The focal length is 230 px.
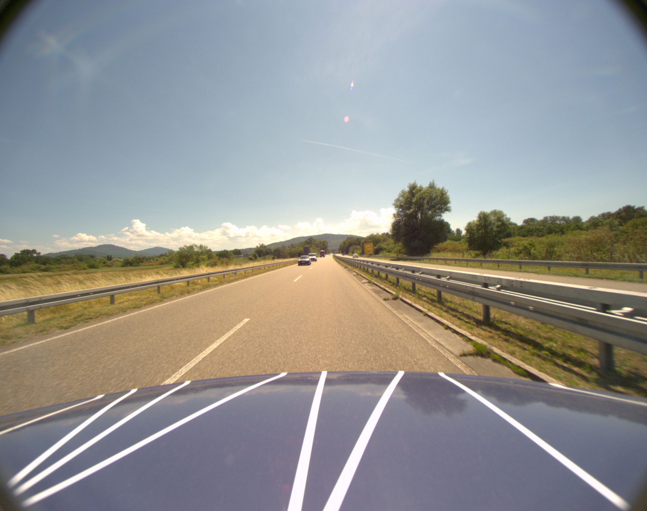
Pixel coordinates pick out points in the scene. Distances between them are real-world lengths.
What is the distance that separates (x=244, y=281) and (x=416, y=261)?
1099 inches

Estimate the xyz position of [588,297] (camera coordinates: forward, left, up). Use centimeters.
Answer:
(768, -892, -132)

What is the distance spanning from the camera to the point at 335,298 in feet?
27.8

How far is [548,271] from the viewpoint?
13763mm

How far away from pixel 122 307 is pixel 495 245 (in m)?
60.9

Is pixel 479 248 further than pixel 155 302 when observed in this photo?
Yes

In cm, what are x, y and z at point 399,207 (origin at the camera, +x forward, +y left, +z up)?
(4592, -1503, 1023)

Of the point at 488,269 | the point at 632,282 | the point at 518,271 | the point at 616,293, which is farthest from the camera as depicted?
the point at 488,269

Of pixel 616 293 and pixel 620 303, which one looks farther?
pixel 616 293

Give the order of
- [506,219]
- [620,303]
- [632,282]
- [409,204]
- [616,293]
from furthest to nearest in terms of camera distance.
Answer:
1. [506,219]
2. [409,204]
3. [632,282]
4. [616,293]
5. [620,303]

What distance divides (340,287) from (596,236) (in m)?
23.0

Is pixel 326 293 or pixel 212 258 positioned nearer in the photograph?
pixel 326 293

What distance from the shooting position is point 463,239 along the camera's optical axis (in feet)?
178

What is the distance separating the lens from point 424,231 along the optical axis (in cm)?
4067

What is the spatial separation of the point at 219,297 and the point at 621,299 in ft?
46.1

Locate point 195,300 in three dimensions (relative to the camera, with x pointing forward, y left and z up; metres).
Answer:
(9.15, 5.20, -1.70)

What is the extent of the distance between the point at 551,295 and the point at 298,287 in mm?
10115

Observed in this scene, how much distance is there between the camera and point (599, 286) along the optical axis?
9.62m

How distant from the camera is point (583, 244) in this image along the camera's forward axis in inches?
747

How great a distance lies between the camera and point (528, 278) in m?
12.8

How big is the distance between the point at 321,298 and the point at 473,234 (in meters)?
54.4

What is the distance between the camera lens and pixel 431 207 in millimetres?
41286

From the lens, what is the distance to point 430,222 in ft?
131
